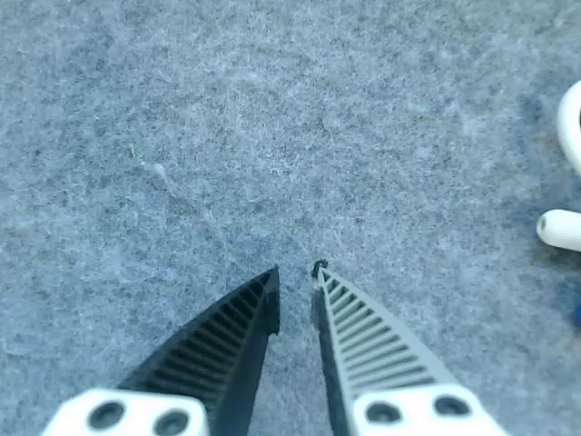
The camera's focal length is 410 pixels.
I'd like to know which is nearer the camera: pixel (42,147) or pixel (423,339).
[1] pixel (423,339) [2] pixel (42,147)

[1]

I want to know how far pixel (110,343) is from the camera.
[1] 27 centimeters [2] 7 centimeters [3] 14 centimeters

[3]

how far apart pixel (110,343) and pixel (32,400)
[1] 1 centimeter [2] 2 centimeters [3] 3 centimeters [4] 7 centimeters

[3]

